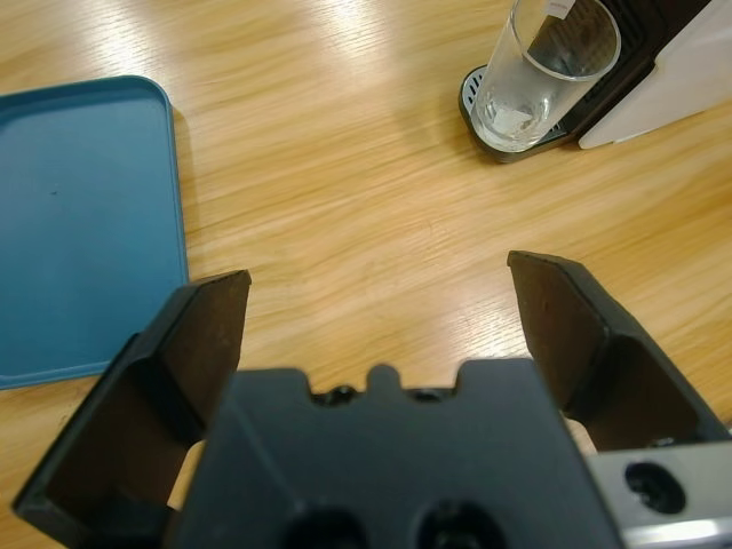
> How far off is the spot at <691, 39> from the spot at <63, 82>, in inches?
~18.2 inches
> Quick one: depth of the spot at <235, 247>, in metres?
~0.271 metres
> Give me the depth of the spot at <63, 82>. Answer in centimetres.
~28.2 centimetres
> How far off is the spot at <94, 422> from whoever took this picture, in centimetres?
~6.1 centimetres
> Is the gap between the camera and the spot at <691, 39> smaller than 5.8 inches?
no
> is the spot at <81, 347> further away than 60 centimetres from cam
no
